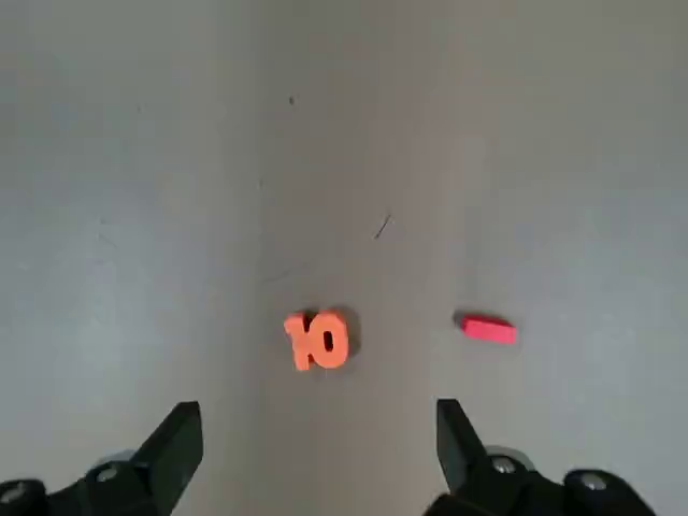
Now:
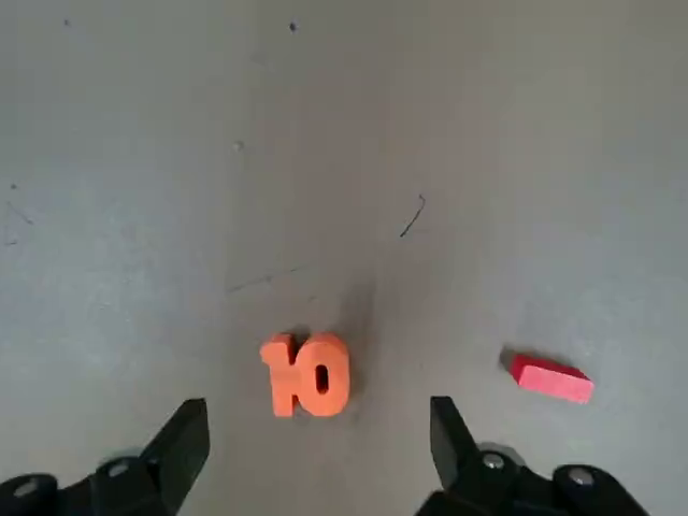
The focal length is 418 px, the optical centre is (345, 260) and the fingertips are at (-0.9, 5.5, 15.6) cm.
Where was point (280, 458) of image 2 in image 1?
[301, 401]
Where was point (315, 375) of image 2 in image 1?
[323, 338]
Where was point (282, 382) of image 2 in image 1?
[300, 345]
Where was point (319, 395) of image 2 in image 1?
[327, 352]
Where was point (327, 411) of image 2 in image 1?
[333, 363]
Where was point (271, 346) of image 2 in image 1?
[291, 321]
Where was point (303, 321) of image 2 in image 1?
[312, 302]
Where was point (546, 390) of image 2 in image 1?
[484, 337]
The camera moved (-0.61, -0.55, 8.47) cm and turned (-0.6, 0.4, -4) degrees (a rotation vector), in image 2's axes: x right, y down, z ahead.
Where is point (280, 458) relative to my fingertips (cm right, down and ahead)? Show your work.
In image 1: (301, 401)
Lens distortion: small
Corrected for the turn = (301, 401) rotated by (0.6, -0.4, 4) degrees = (289, 393)
Parallax in y = 393 - 458 = -65 px
Pixels from centre = 393 - 260 = 133 px
Depth = (focal length * move down - pixels from centre * move ahead) / parallax = (418 * (-0.55) - 133 * 8.47) / (-65) = (-229.9 - 1126.51) / (-65) = -1356.41 / (-65) = 20.9 cm
Right of the camera = (x - centre x) * depth / focal length = (280 - 345) * 20.9 / 418 = -3.2 cm
Down from the camera = (y - centre y) * depth / focal length = (458 - 260) * 20.9 / 418 = 9.9 cm
From the fingertips = (right, down, depth) - fingertips = (-3.2, 9.9, 20.9) - (-0.9, 5.5, 15.6) = (-2.3, 4.4, 5.3) cm
Between the fingers? no
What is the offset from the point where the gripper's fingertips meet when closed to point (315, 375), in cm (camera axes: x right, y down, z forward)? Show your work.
In image 1: (323, 338)
Lens distortion: small
Corrected for the turn = (323, 338) rotated by (0.6, -0.4, 4) degrees = (315, 332)
Parallax in y = 332 - 375 = -43 px
Pixels from centre = 332 - 260 = 72 px
Depth = (focal length * move down - pixels from centre * move ahead) / parallax = (418 * (-0.55) - 72 * 8.47) / (-43) = (-229.9 - 609.84) / (-43) = -839.74 / (-43) = 19.5 cm
Right of the camera = (x - centre x) * depth / focal length = (315 - 345) * 19.5 / 418 = -1.4 cm
Down from the camera = (y - centre y) * depth / focal length = (375 - 260) * 19.5 / 418 = 5.4 cm
From the fingertips = (right, down, depth) - fingertips = (-1.4, 5.4, 19.5) - (-0.9, 5.5, 15.6) = (-0.5, -0.1, 3.9) cm
Between the fingers? no
